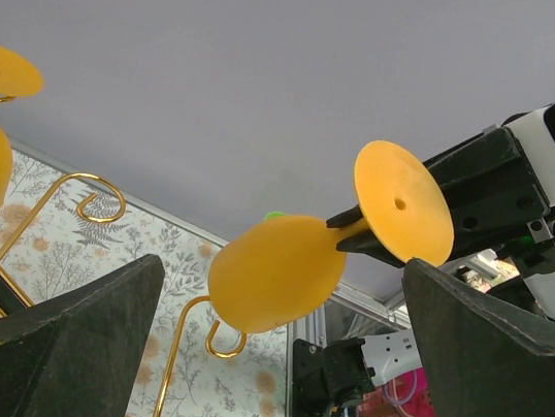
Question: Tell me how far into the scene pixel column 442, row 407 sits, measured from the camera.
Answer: 11.0 centimetres

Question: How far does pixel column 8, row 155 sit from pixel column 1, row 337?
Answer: 42.1 centimetres

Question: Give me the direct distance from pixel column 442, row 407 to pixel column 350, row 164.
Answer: 65.6 centimetres

